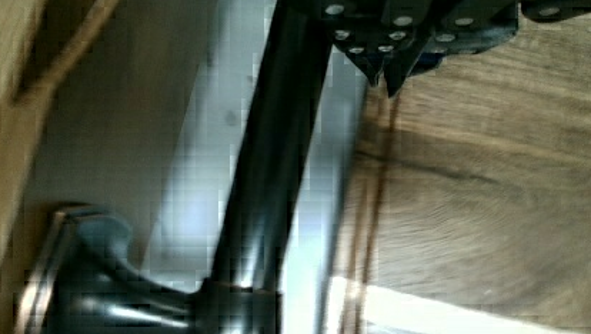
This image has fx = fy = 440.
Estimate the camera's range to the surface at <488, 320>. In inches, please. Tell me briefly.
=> Measured from the camera, the surface at <488, 320> is 7.7 in away.
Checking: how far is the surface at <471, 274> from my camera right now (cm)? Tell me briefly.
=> The distance from the camera to the surface at <471, 274> is 19.8 cm.
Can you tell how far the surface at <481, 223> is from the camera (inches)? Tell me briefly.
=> The surface at <481, 223> sits 7.9 in from the camera.
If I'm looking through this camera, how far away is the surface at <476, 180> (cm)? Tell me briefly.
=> The depth of the surface at <476, 180> is 20.5 cm.
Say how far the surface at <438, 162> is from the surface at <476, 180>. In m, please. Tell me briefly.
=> distance from the surface at <438, 162> to the surface at <476, 180> is roughly 0.019 m
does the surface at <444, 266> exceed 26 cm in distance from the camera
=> nope
